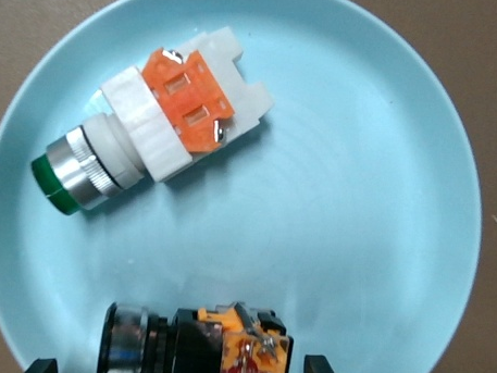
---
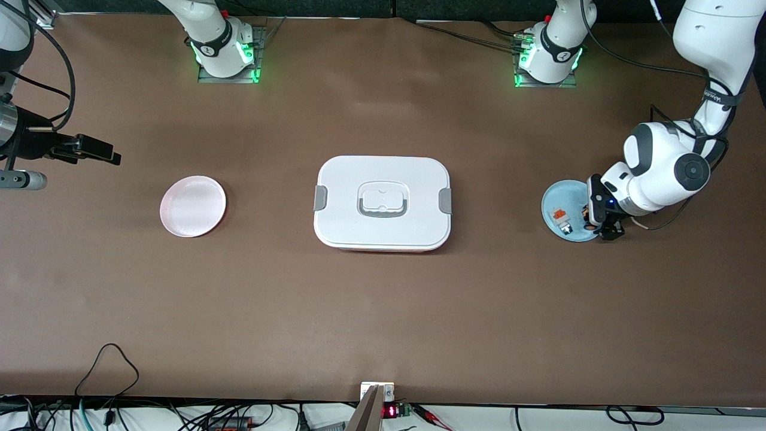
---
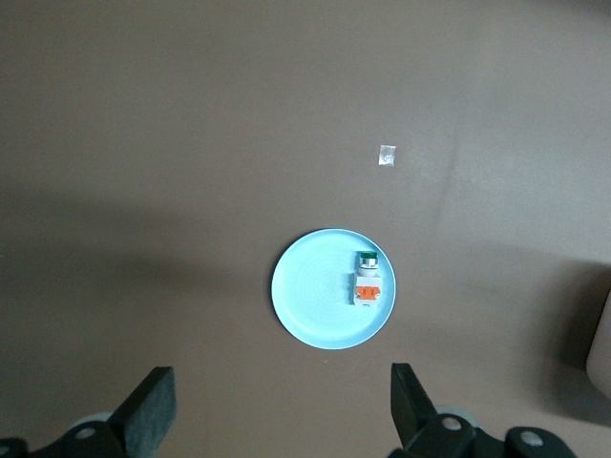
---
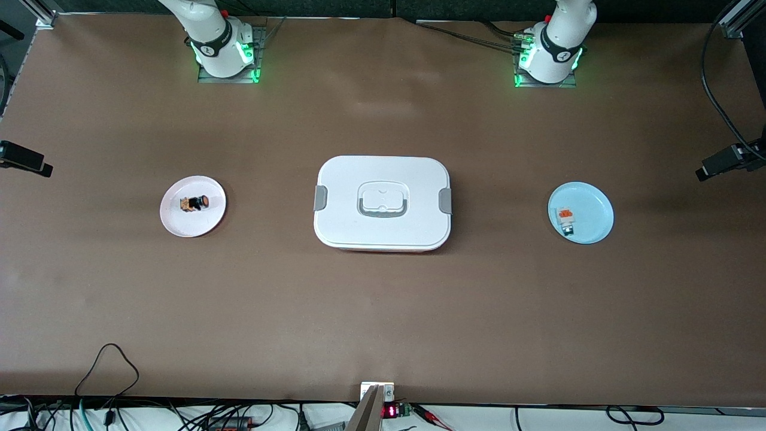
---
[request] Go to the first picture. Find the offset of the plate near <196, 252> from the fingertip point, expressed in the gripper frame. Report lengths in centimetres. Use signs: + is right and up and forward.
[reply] +0.5, +4.4, +0.8
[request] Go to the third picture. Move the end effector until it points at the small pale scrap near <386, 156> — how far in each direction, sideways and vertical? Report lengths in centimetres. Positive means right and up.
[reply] +12.3, +14.1
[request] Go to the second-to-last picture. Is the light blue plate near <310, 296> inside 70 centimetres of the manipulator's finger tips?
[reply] yes
